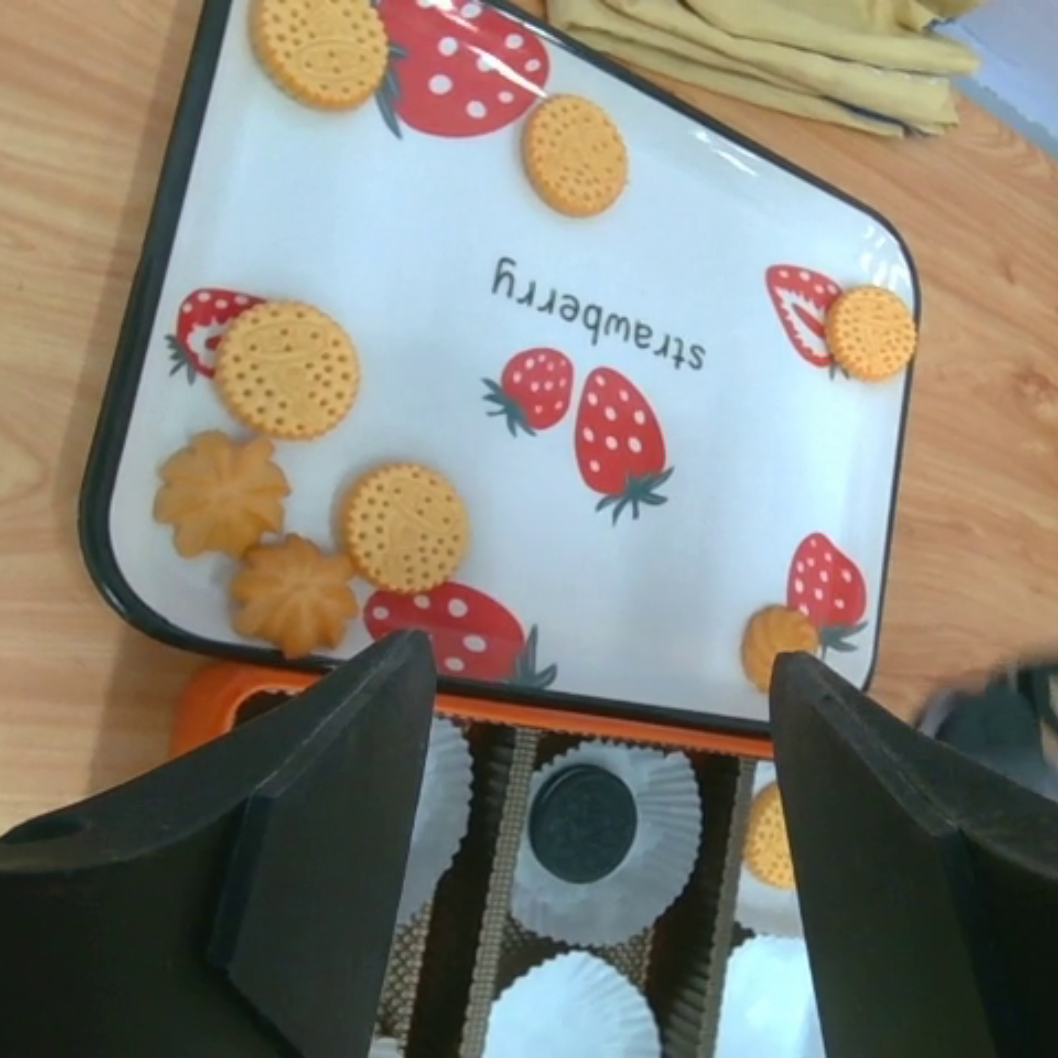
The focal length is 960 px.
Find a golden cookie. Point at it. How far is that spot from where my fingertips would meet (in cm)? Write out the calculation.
Where the fingertips would meet: at (591, 658), depth ≈ 14.9 cm
Golden cookie: at (285, 353), depth ≈ 32.5 cm
Forward = object depth - fingertip depth = 32.5 - 14.9 = 17.6 cm
Right of the fingertips ≈ -10.6 cm
Down from the fingertips ≈ -8.2 cm
Distance = √(forward² + right² + down²) = √(17.6² + (-10.6)² + (-8.2)²) = 22.1 cm
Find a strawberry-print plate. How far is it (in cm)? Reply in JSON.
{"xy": [602, 373], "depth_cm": 40.5}
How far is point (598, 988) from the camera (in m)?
0.379
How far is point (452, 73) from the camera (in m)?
0.369
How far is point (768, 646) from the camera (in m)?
0.436
